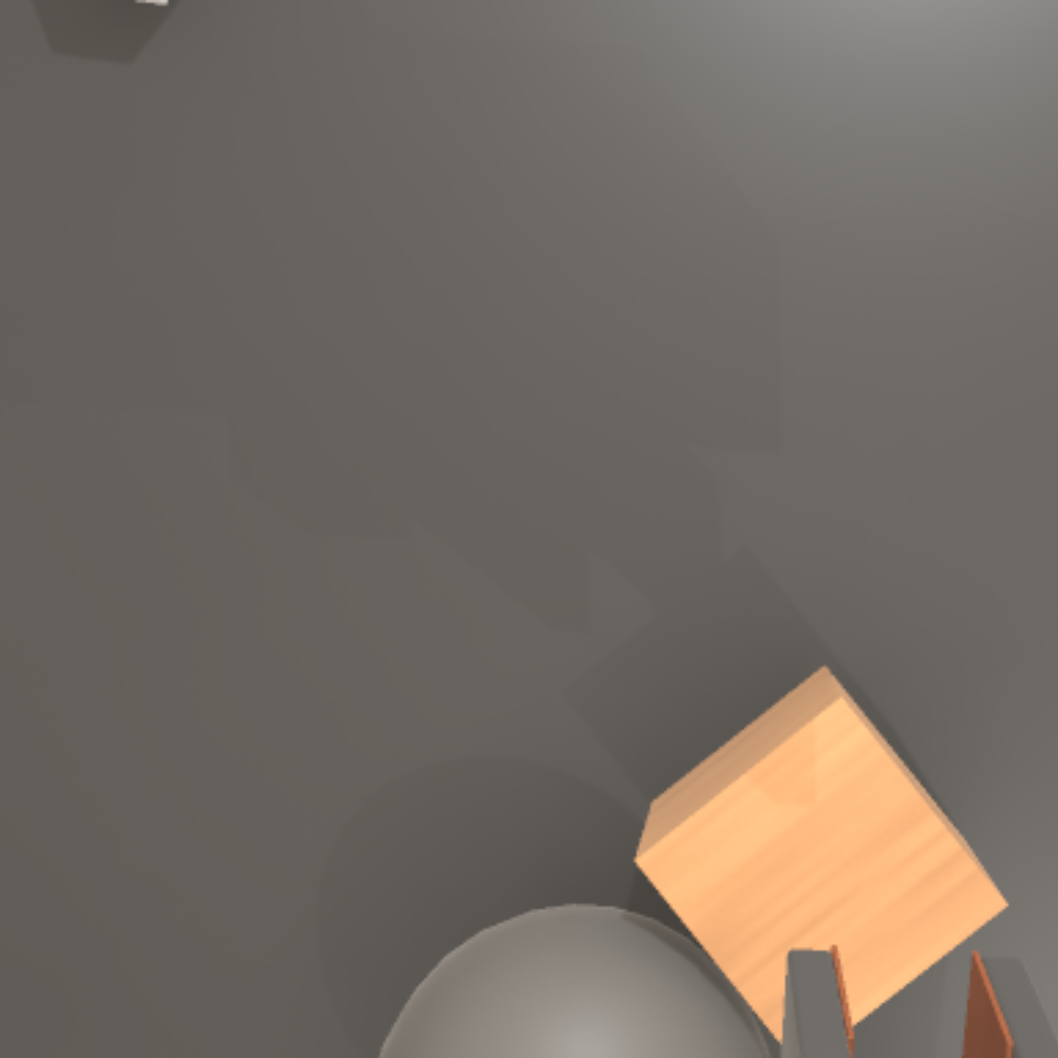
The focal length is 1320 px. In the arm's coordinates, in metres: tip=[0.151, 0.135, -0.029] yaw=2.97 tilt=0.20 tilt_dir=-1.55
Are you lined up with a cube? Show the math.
Cube: pixel (814, 855)
Going straight down, the gripper lands at: (856, 899)
Error right in the picture ≈ -0.007 m
Error up in the picture ≈ 0.006 m
Picture right, in the arm's axes = (cos(yaw), sin(yaw)) = (cos(2.97), sin(2.97)) = (-0.985, 0.171)
Picture up, in the arm's axes = (-sin(yaw), cos(yaw)) = (-0.171, -0.985)
Move = error right × picture right + error up × picture up = -0.007 × (-0.985, 0.171) + 0.006 × (-0.171, -0.985) = (0.006, -0.007) m
New position = tip + move = (0.151, 0.135) + (0.006, -0.007) = (0.157, 0.128) m
Length of the move = √(0.006² + (-0.007)²) = 0.009 m
Lined up (within 0.02 m)? 0.009 < 0.02, so yes
